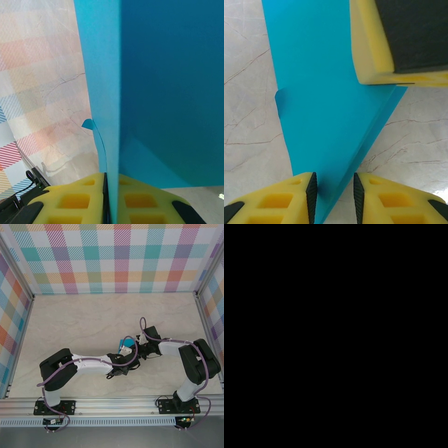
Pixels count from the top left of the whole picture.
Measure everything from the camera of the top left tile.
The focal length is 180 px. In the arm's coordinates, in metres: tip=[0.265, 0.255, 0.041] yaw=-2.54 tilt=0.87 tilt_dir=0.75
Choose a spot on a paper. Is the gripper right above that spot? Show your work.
Paper: pixel (181, 84)
Spot straight below the gripper: (129, 165)
Error right in the image ~ 0.014 m
Error up in the image ~ 0.051 m
Image right, in the arm's axes = (cos(yaw), sin(yaw)) = (cos(-2.54), sin(-2.54)) = (-0.824, -0.566)
Image up, in the arm's axes = (-sin(yaw), cos(yaw)) = (0.566, -0.824)
Move = error right * image right + error up * image up = 0.014 * (-0.824, -0.566) + 0.051 * (0.566, -0.824) = (0.017, -0.050) m
New position = tip + move = (0.265, 0.255) + (0.017, -0.050) = (0.282, 0.205) m
Length of the move = sqrt(0.017**2 + (-0.050)**2) = 0.053 m
Lined up (within 0.02 m)? 0.053 >= 0.02, so no
